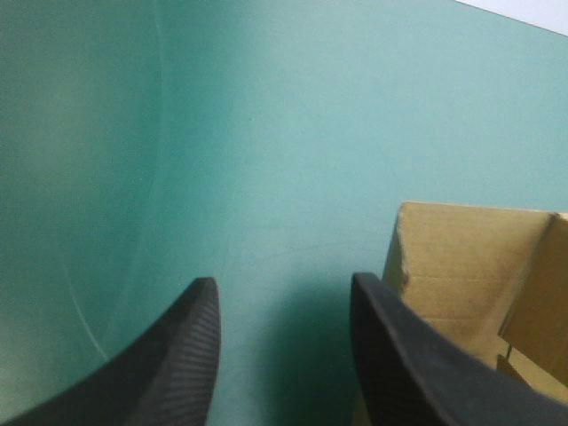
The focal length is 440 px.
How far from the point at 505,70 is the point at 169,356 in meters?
0.525

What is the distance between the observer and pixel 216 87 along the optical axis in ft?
1.358

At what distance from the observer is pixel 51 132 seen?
36.5 centimetres

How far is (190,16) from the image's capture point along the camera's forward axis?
17.34 inches

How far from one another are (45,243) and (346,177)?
25.2 cm

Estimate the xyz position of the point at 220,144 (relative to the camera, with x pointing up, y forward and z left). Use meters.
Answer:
(0.042, 0.392, 0.054)

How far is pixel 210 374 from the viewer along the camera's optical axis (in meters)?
0.107

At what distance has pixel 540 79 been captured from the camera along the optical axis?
0.502 meters

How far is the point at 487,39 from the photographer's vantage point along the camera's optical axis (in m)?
0.511

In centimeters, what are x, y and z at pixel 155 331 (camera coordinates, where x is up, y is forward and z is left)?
(-2.8, 8.9, 2.5)

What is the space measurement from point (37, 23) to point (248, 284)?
0.997 ft

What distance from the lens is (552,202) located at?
17.17 inches

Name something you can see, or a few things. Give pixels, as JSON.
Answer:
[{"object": "box", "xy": [461, 267]}]

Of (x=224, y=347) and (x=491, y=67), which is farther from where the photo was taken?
(x=491, y=67)

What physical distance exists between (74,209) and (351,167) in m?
0.239

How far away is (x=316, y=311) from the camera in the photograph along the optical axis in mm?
350

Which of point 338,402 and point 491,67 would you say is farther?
point 491,67
